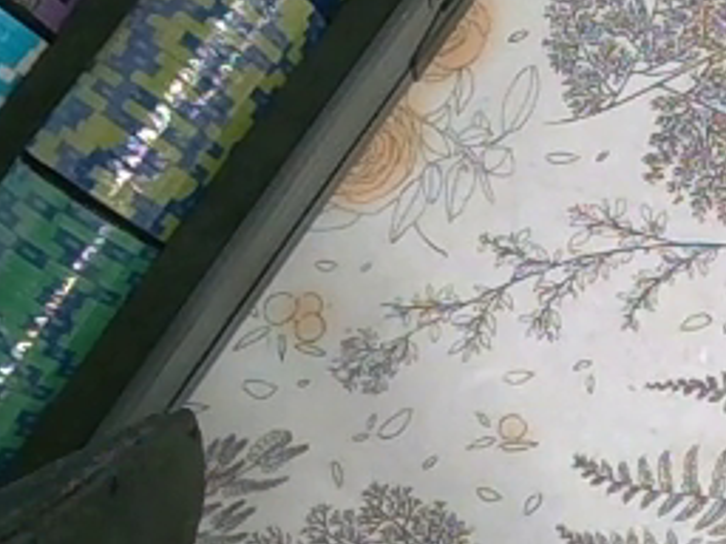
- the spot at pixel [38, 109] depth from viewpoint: 30.1 cm
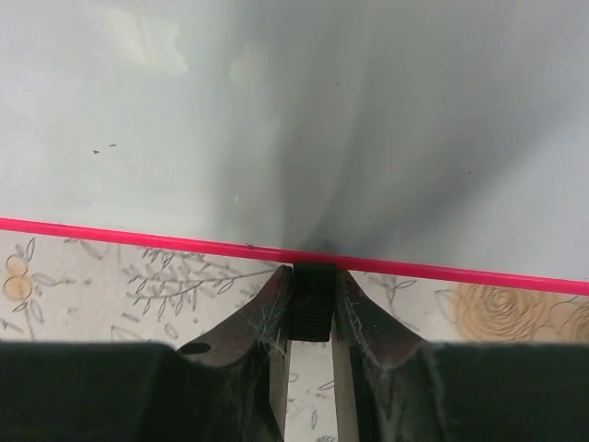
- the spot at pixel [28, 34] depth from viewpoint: 15.2 cm
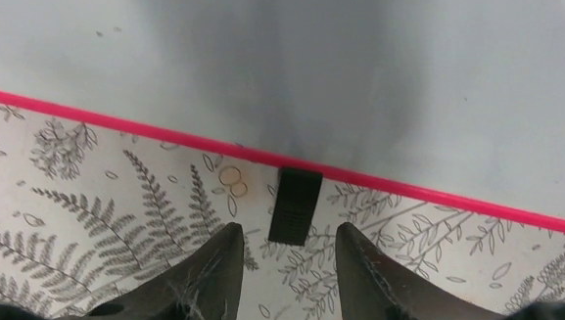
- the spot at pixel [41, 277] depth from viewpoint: 17.8 cm
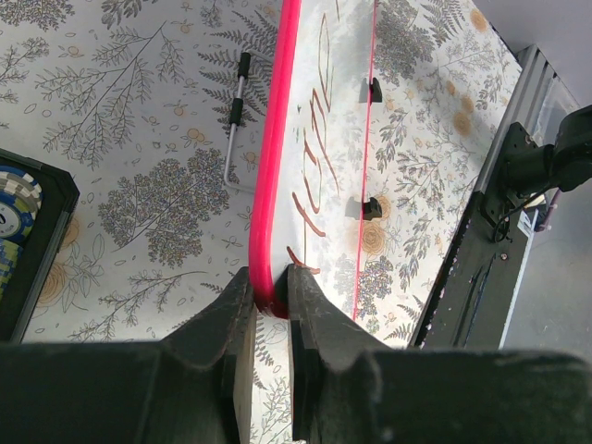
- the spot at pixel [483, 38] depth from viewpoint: 66.7 cm
